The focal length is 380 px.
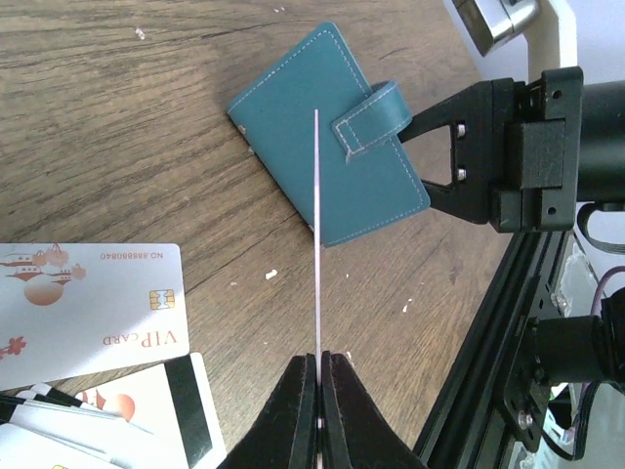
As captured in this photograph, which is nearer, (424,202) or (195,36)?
(424,202)

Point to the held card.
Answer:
(317, 235)

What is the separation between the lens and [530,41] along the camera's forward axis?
0.18 metres

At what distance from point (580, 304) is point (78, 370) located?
1.980ft

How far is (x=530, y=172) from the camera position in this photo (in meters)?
0.15

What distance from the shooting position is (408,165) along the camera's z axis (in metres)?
0.20

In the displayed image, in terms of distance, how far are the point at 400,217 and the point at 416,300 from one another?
0.382 feet

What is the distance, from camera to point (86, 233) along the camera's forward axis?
0.17m

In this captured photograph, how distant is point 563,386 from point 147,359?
0.44m

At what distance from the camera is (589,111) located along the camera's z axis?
0.542 feet

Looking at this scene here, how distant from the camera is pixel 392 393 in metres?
0.26

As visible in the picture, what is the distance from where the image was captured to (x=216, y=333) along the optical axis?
192mm

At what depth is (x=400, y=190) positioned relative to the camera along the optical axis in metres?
0.20

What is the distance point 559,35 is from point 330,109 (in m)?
0.11

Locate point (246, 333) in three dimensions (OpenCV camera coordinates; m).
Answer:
(-0.037, 0.051, 0.202)

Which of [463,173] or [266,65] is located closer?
[463,173]

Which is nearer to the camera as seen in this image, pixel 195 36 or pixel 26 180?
pixel 26 180

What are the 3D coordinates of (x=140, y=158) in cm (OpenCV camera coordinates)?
(-8.8, -3.9, 19.0)
